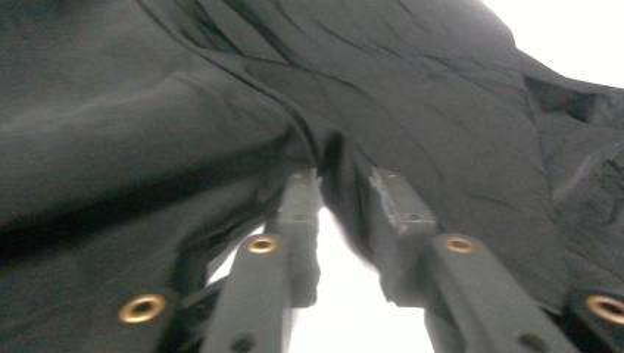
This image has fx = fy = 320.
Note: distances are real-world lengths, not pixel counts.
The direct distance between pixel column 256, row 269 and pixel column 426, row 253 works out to 37 millimeters.
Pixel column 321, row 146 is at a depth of 133 millimeters.
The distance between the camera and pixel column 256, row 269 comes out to 62 millimeters.
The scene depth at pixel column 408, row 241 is 71 millimeters.
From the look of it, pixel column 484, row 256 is 64 millimeters from the camera.
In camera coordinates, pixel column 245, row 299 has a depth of 55 millimeters.
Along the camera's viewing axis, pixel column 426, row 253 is 71 millimeters out.
